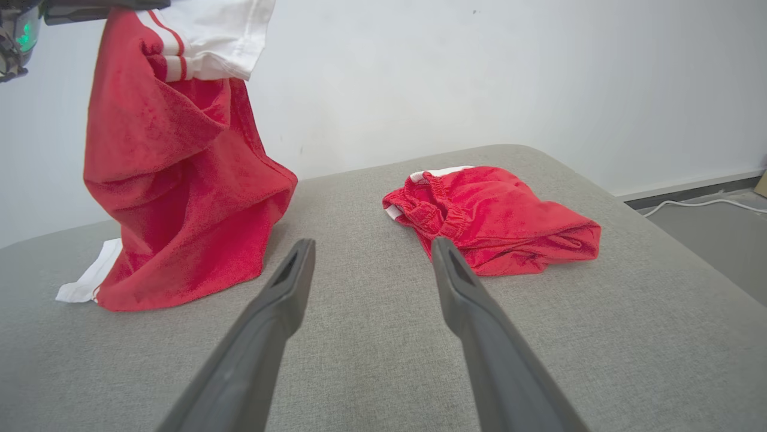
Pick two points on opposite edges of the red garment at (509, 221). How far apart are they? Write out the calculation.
Real size ≈ 18.3 cm
Edges: (397, 221), (592, 221)
Size in the image = 592 - 397 = 195 px
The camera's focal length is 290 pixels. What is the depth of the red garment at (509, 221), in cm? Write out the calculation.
Depth = focal length * real size / size in the image = 290 * 18.3 / 195 = 27.2 cm
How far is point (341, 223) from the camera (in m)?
0.353
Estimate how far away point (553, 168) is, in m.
0.442
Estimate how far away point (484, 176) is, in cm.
35.5
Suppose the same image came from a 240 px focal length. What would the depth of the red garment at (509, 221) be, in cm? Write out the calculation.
Depth = focal length * real size / size in the image = 240 * 18.3 / 195 = 22.5 cm
